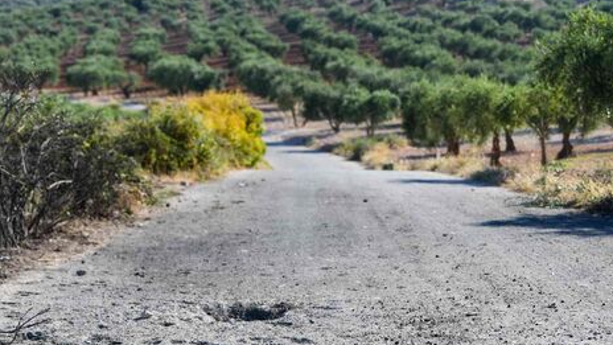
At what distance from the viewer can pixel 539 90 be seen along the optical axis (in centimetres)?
4322

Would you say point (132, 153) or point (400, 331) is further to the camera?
point (132, 153)

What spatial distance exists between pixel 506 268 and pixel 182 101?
21645 millimetres

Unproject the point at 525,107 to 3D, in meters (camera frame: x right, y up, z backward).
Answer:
(10.59, 3.15, -47.05)

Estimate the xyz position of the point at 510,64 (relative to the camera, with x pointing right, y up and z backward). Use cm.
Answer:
(1606, 854, -7655)

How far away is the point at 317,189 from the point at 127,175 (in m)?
7.58

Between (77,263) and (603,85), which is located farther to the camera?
(603,85)

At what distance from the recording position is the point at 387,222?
54.4 feet

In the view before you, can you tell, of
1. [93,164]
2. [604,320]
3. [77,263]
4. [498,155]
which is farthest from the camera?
[498,155]

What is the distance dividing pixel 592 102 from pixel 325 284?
18358mm

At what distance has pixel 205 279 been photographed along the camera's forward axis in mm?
11187

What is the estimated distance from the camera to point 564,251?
12.3 m

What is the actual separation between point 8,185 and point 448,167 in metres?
27.8

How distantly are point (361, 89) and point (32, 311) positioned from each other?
220 ft

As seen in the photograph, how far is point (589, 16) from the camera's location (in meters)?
27.3

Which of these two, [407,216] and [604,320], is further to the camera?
[407,216]

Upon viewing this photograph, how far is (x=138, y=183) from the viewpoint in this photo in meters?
18.7

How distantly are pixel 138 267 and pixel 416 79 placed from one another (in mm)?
64239

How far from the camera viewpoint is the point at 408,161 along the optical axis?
163 feet

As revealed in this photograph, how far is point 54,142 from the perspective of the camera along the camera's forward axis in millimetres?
14980

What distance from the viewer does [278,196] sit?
897 inches

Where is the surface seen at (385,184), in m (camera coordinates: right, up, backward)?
(2.25, -0.34, -28.02)

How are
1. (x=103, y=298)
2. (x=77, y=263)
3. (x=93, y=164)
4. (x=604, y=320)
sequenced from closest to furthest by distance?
1. (x=604, y=320)
2. (x=103, y=298)
3. (x=77, y=263)
4. (x=93, y=164)
